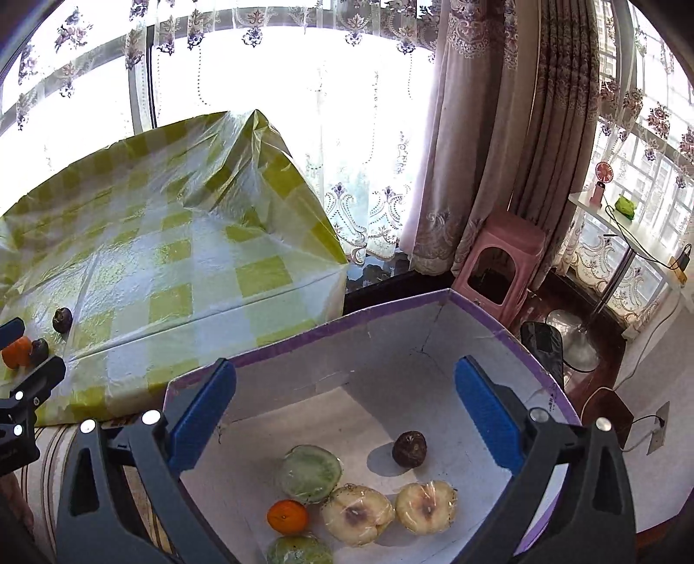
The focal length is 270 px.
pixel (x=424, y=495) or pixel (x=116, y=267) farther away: pixel (x=116, y=267)
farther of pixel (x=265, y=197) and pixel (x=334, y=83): pixel (x=334, y=83)
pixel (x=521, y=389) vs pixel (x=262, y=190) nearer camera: pixel (x=521, y=389)
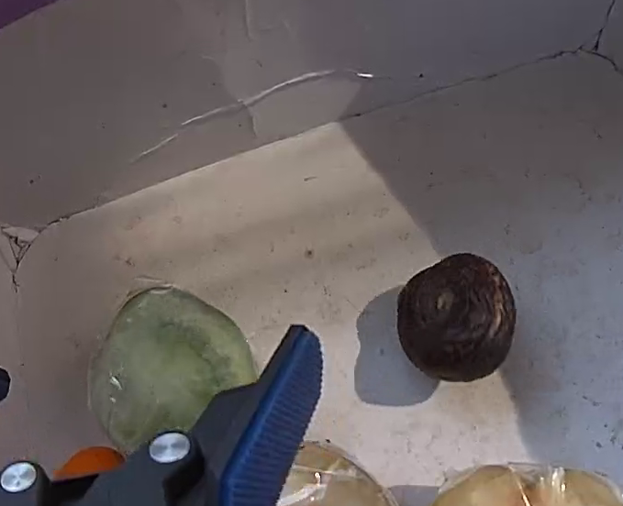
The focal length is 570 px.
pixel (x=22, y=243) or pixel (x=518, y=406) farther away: pixel (x=22, y=243)
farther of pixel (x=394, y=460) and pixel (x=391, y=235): pixel (x=391, y=235)
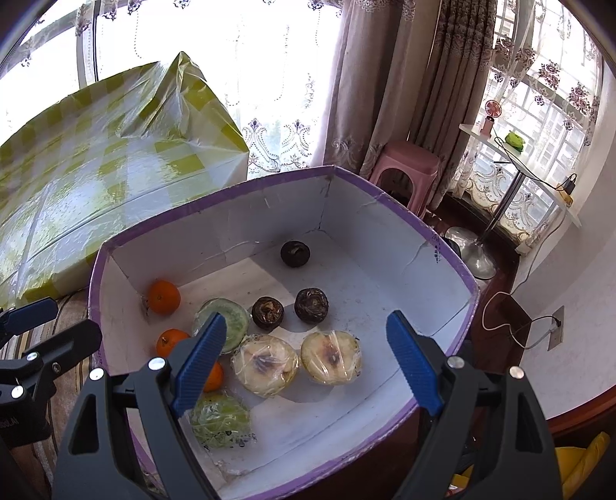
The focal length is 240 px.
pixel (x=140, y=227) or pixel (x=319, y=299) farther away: pixel (x=319, y=299)
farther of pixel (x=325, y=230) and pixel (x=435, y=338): pixel (x=325, y=230)
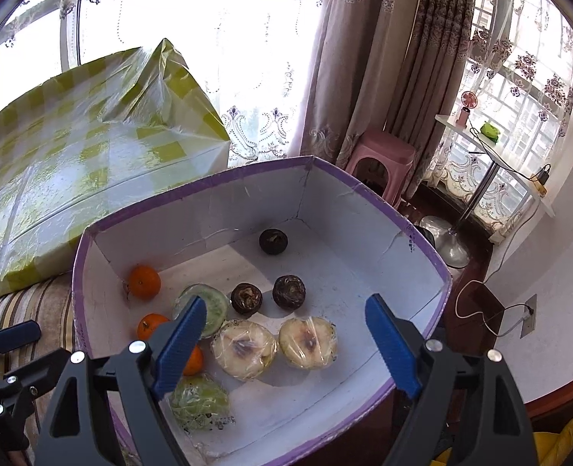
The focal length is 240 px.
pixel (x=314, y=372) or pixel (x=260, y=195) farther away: pixel (x=260, y=195)
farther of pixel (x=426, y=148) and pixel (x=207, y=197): pixel (x=426, y=148)
